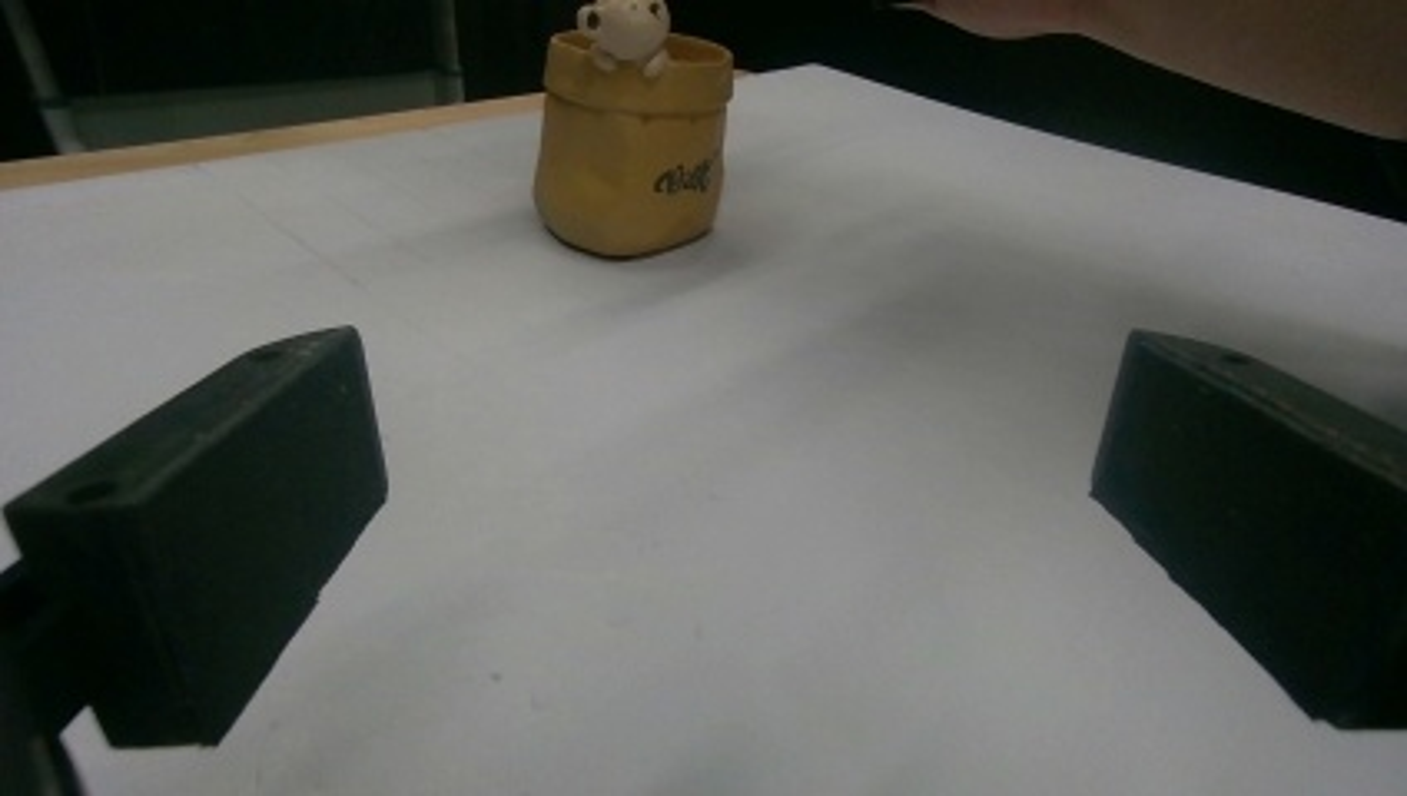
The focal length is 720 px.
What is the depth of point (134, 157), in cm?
35.3
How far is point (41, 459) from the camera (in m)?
0.18
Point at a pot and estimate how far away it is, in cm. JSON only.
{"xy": [632, 150], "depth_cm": 28.2}
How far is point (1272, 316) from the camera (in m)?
0.34
